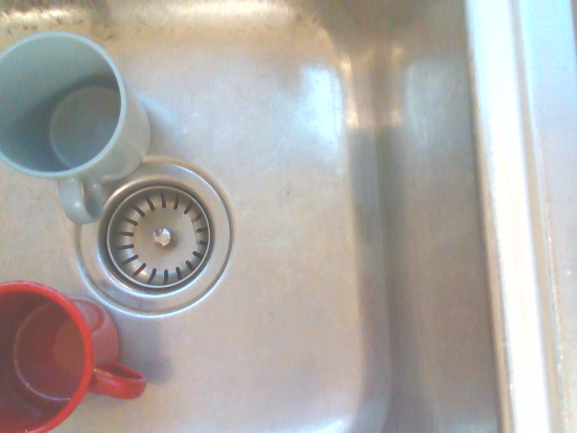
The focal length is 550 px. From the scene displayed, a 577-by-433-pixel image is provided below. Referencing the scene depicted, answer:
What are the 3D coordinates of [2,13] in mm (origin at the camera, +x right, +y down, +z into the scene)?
(-212, -146, 407)

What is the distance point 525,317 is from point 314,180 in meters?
0.216

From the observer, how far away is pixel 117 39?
0.408m

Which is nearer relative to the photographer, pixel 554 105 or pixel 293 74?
pixel 554 105

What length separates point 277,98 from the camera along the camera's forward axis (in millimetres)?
405

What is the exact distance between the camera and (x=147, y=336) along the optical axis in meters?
0.397

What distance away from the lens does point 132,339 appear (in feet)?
1.302

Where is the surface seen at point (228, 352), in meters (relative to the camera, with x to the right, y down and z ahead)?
(-0.044, 0.102, 0.396)

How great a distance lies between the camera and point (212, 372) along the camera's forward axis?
0.396 m

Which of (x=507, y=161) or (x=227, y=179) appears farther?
(x=227, y=179)

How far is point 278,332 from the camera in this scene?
15.64 inches

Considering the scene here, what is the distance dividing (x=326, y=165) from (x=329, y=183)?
0.014 metres

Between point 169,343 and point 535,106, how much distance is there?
0.292 metres

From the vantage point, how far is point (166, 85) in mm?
406

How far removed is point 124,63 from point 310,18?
5.54 inches

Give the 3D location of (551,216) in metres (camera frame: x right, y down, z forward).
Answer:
(0.100, 0.002, 0.211)

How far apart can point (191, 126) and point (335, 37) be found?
0.124m

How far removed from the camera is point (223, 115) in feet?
1.329

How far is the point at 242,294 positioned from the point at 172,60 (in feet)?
0.591

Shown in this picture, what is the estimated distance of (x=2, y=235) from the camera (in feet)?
1.315
